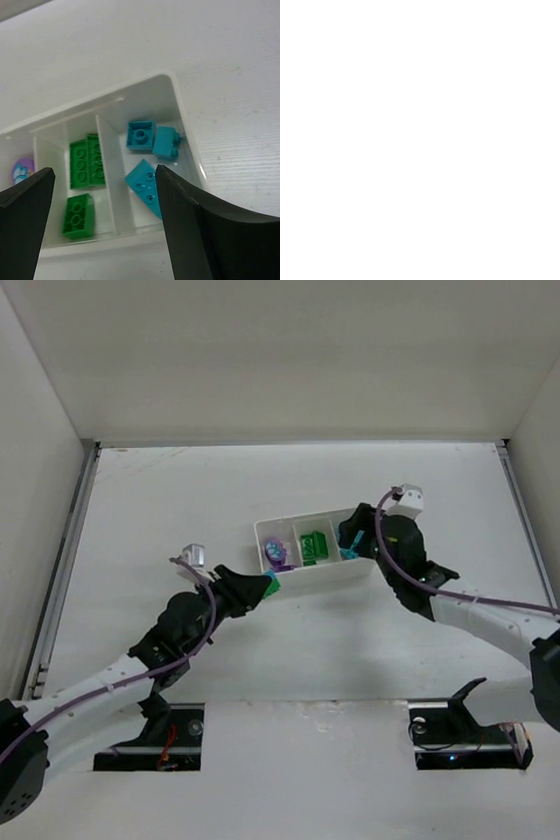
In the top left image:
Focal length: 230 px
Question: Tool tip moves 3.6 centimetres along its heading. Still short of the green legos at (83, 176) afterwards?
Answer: yes

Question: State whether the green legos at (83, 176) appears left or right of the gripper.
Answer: left

